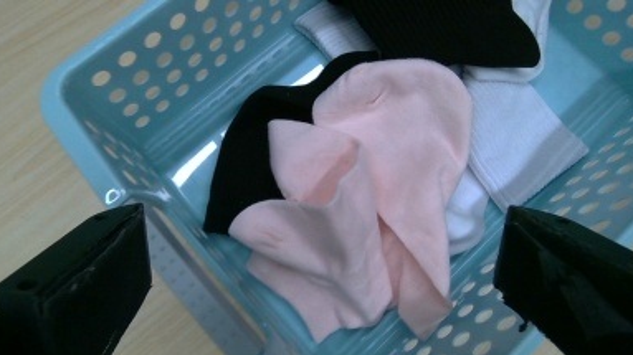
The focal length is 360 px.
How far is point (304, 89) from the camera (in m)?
0.215
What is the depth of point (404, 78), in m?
0.198
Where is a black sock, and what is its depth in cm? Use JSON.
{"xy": [453, 32], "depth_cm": 21.4}
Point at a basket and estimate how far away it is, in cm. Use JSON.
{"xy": [144, 94], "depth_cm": 19.5}
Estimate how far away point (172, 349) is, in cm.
21.1
